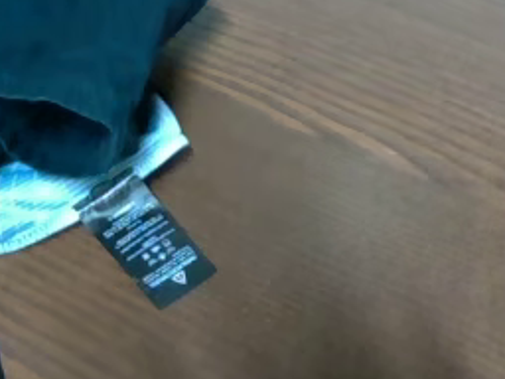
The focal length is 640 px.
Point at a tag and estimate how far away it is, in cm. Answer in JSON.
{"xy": [150, 249], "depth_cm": 26.7}
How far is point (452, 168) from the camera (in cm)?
33.2
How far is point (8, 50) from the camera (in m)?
0.240
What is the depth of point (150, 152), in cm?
29.2
